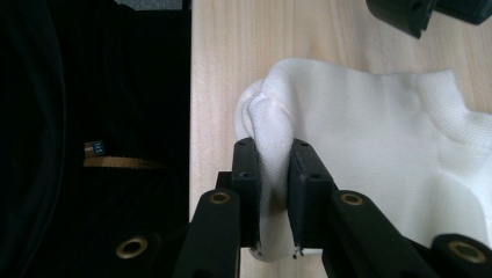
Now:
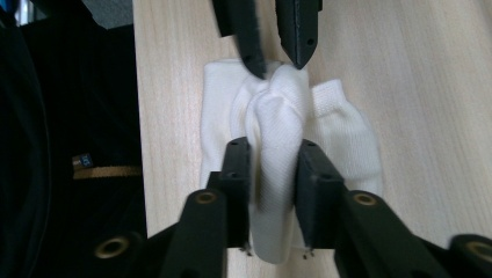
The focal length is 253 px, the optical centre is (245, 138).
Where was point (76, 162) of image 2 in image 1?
[87, 149]
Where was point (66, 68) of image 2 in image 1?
[89, 48]
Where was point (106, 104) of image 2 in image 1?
[126, 92]
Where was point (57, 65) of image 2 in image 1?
[80, 43]
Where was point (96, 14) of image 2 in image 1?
out of view
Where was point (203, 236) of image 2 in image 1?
on the gripper
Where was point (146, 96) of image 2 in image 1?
[198, 97]
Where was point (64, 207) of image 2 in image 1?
[71, 195]
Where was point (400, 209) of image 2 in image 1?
hidden
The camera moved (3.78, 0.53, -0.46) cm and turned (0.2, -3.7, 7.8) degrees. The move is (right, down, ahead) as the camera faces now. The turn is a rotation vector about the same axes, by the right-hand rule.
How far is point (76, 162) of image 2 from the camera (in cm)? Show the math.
Same point in image 1: (87, 149)
Lens distortion: small
With the camera's turn undone = (87, 149) rotated by (-0.2, 3.7, -7.8) degrees = (112, 169)
Parallax in x = 112 - 76 = 36 px
Pixels from centre = 112 - 245 = -133 px
Depth = (focal length * move right - pixels from centre * move ahead) / parallax = (253 * 3.78 - (-133) * (-0.46)) / 36 = (956.34 - 61.18) / 36 = 895.16 / 36 = 24.9 cm
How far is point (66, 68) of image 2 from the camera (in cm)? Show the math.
Same point in image 1: (89, 48)
Lens distortion: small
With the camera's turn undone = (89, 48) rotated by (-0.2, 3.7, -7.8) degrees = (101, 72)
Parallax in x = 101 - 66 = 35 px
Pixels from centre = 101 - 245 = -144 px
Depth = (focal length * move right - pixels from centre * move ahead) / parallax = (253 * 3.78 - (-144) * (-0.46)) / 35 = (956.34 - 66.24) / 35 = 890.1 / 35 = 25.4 cm
